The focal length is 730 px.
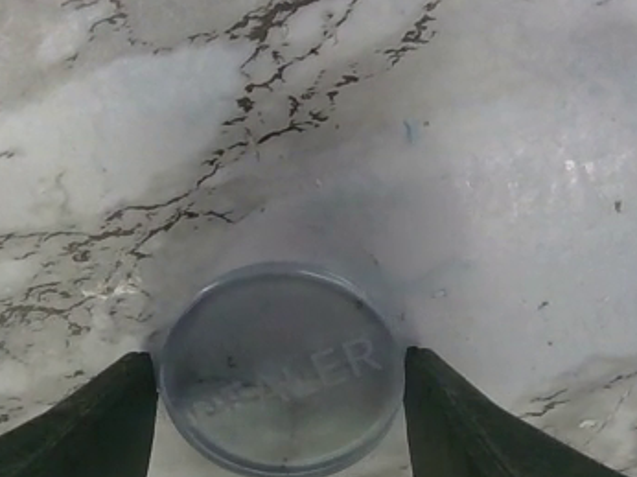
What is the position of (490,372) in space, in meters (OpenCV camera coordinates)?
(0.036, 0.028, 0.152)

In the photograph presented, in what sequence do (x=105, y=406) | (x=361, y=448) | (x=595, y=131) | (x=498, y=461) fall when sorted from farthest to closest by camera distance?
(x=361, y=448), (x=595, y=131), (x=105, y=406), (x=498, y=461)

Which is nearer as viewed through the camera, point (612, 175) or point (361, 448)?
point (612, 175)

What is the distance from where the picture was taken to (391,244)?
0.466 ft

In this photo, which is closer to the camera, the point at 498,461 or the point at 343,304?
the point at 498,461

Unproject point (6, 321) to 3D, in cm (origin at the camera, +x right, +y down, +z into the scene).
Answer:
(-6.5, 1.7, 14.8)

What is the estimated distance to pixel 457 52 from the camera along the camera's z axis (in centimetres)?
12.9

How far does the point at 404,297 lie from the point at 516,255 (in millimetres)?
24

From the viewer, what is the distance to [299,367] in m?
0.150

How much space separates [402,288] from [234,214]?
3.6cm

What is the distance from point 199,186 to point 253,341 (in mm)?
34

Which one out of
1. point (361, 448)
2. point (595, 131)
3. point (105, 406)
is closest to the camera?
point (105, 406)

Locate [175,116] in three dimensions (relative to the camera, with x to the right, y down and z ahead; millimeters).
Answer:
(-26, -22, 133)

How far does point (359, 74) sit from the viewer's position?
131mm

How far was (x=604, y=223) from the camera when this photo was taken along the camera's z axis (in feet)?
0.461

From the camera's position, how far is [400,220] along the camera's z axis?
14.0 cm

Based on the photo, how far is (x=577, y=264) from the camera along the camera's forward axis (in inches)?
5.65

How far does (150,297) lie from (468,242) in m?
0.065

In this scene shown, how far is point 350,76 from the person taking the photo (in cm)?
13.1

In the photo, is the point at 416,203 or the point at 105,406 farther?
the point at 416,203

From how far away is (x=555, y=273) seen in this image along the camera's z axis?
14.4 centimetres

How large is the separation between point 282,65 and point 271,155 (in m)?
0.017

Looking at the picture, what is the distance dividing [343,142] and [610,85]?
0.049m
